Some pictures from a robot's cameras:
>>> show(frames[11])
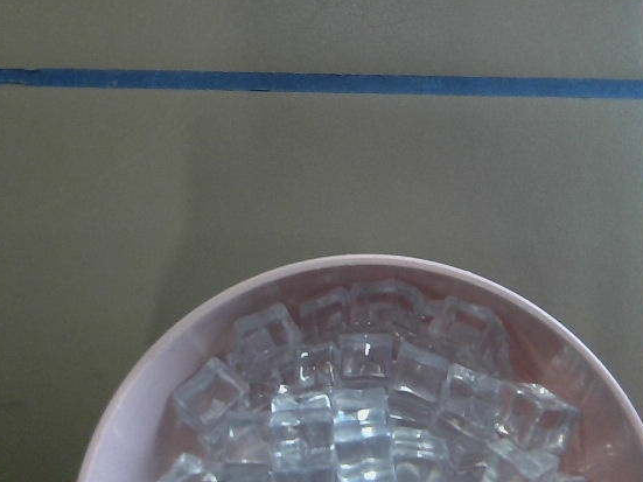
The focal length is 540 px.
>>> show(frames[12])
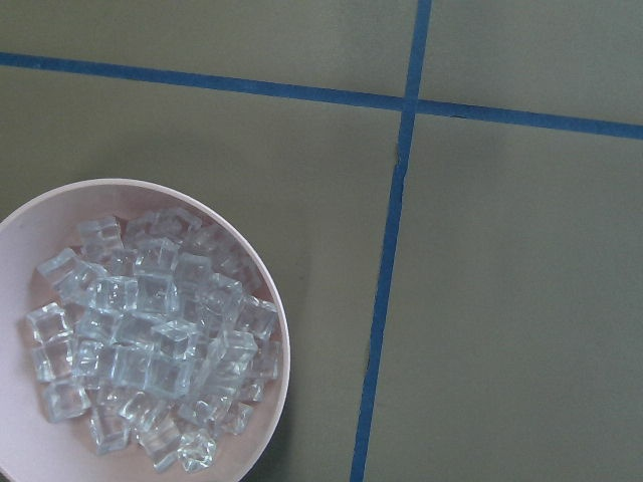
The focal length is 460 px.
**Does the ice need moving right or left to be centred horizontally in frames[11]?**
left

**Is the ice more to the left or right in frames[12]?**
left

